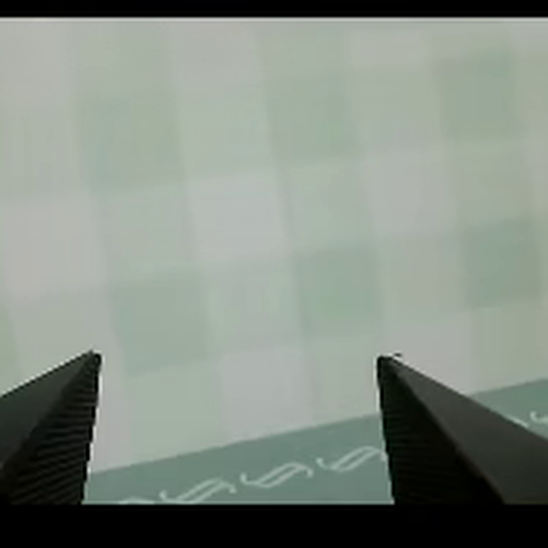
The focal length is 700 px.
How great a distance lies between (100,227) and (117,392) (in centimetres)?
7.0

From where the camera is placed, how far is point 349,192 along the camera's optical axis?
1.035 feet

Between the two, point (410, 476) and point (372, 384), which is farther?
point (372, 384)

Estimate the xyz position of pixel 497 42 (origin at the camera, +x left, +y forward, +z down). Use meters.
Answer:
(-0.104, 0.329, -0.108)

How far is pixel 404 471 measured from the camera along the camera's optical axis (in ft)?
0.361

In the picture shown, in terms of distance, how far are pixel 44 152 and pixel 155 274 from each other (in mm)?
68

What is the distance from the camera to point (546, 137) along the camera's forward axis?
1.108 feet

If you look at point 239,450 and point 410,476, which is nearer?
point 410,476

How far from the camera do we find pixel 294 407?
31.3 centimetres

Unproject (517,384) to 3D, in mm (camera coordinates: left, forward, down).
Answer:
(-117, 339, 53)

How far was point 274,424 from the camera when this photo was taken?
311 mm

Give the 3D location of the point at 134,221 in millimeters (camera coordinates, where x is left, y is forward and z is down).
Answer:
(59, 294, -22)

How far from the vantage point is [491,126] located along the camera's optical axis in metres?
0.331

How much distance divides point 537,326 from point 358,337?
0.300ft

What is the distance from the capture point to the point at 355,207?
31.7 centimetres

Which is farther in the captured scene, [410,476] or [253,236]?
[253,236]

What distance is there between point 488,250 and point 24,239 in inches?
8.26

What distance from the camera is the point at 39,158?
0.284 metres

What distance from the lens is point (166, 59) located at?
11.56 inches

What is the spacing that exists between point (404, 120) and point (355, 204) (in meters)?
0.045

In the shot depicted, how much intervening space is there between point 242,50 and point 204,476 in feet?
0.611
